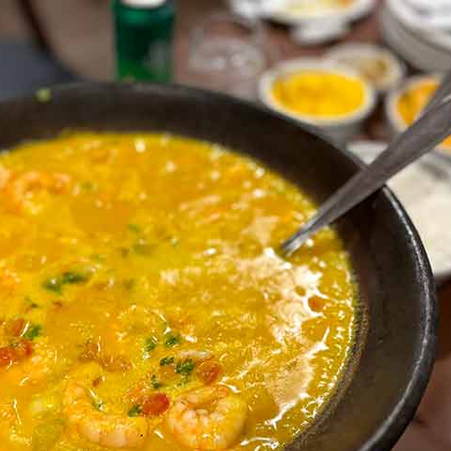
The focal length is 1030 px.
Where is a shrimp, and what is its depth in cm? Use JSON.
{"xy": [102, 421], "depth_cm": 52.6}
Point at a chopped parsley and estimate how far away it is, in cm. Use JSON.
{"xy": [64, 280], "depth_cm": 60.3}
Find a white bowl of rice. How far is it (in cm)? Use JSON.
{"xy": [439, 209], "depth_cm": 70.7}
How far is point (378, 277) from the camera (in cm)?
57.8
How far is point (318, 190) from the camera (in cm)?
63.9
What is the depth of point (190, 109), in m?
0.673
